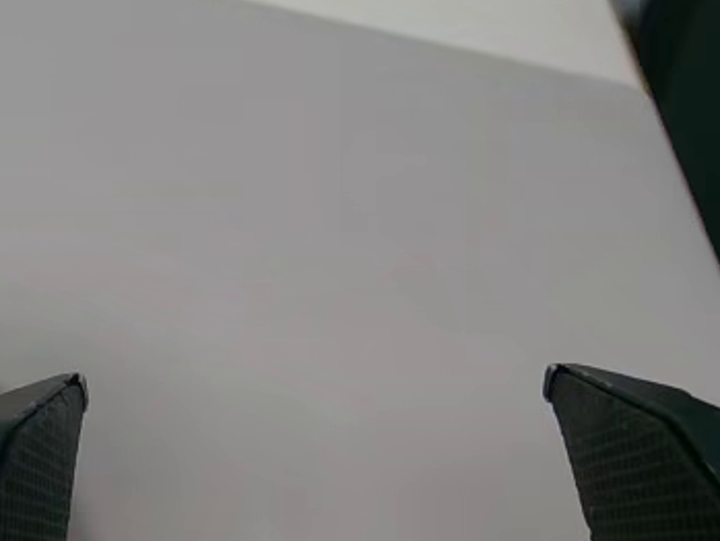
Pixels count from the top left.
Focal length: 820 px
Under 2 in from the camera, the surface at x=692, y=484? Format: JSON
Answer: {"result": false}
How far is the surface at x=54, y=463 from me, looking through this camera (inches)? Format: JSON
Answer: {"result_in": 3.4}
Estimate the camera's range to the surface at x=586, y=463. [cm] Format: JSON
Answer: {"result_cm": 10.0}
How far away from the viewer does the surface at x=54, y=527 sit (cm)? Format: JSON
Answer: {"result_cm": 8.3}
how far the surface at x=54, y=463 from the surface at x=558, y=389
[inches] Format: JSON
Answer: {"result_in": 2.5}
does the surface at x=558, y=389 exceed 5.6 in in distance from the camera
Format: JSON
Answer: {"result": false}
